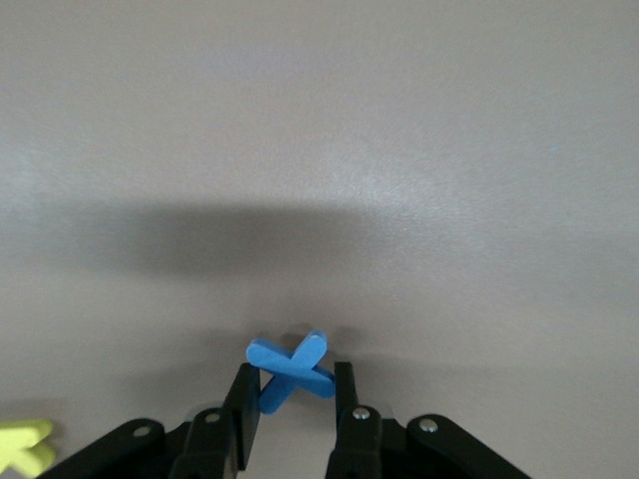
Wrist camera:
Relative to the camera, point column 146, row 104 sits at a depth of 16.2 cm.
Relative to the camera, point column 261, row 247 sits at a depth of 16.5 cm.
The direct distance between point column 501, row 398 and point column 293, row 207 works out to 12.3 cm.
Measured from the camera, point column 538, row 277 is 16.5 cm away.
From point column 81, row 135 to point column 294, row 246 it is 10.2 cm.
